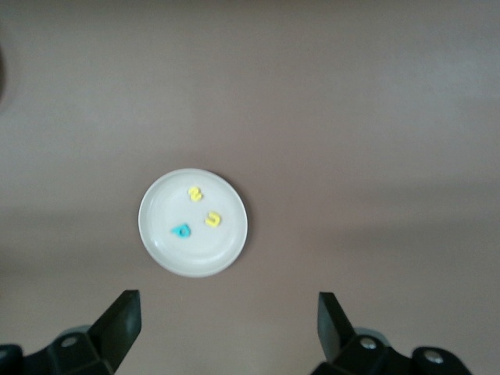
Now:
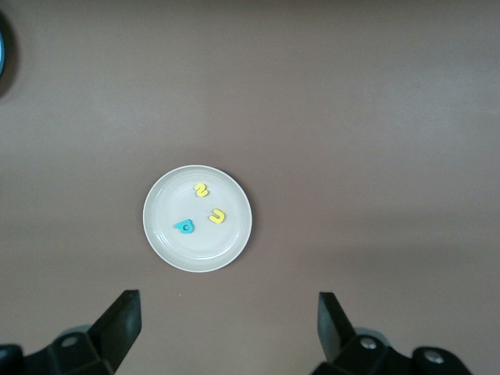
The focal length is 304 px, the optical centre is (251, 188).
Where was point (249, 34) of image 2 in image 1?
[234, 30]
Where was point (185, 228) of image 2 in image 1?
[182, 232]
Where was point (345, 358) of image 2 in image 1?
on the gripper
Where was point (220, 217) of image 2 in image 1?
[216, 220]
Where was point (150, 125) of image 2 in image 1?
[139, 131]
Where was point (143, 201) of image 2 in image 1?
[138, 207]
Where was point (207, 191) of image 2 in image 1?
[201, 195]
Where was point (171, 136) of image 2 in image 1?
[161, 140]
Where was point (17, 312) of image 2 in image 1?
[27, 319]
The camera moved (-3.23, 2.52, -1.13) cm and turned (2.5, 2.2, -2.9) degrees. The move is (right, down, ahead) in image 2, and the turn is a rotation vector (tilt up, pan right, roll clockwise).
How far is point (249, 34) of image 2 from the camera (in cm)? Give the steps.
In image 1: (234, 30)
Lens distortion: small
Corrected for the turn = (234, 30) rotated by (-2.5, -2.2, 2.9) degrees = (230, 45)
Disparity in x = 230 - 249 = -19 px
Pixels from centre = 230 - 251 = -21 px
Depth = (focal length * move right - pixels from centre * move ahead) / disparity = (304 * (-3.23) - (-21) * (-1.13)) / (-19) = (-981.92 - 23.73) / (-19) = -1005.65 / (-19) = 52.9 cm
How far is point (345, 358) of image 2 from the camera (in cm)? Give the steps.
In image 1: it moves with the camera, so can't triangulate
Estimated depth ~ 9.6 cm
